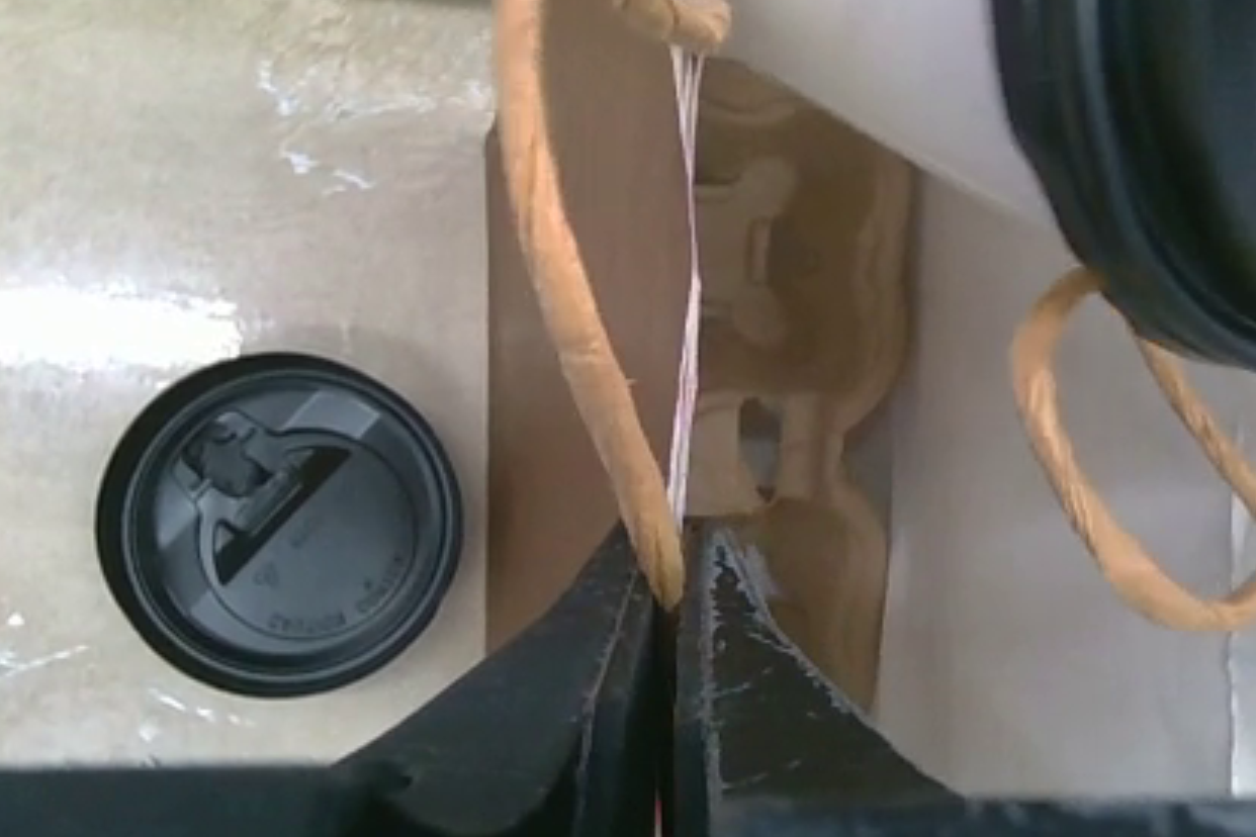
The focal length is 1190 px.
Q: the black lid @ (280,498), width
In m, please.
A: 0.094 m
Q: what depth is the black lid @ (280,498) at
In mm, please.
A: 331 mm
